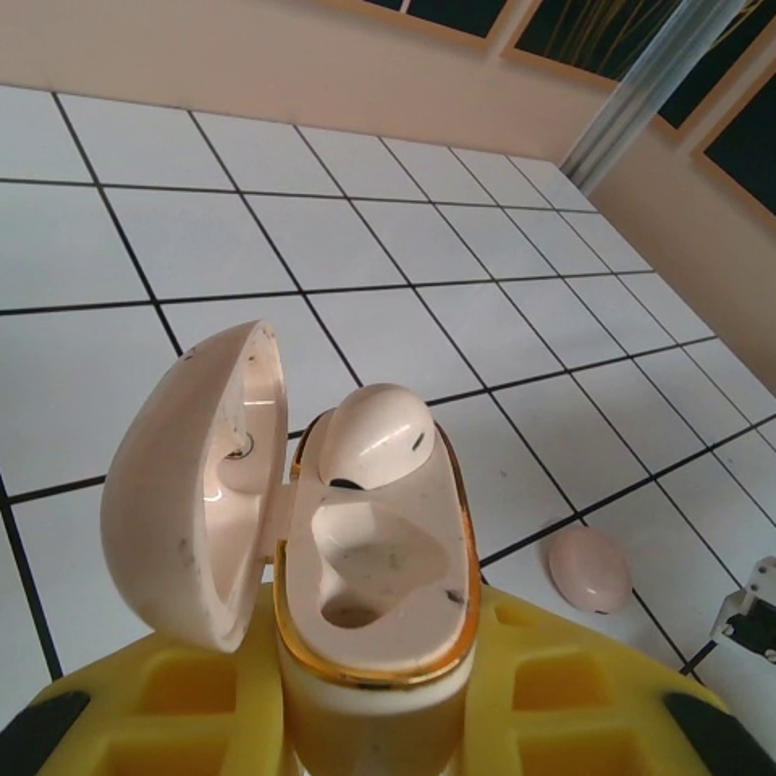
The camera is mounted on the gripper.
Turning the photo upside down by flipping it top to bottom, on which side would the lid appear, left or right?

left

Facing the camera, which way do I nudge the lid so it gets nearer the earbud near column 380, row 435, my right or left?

left

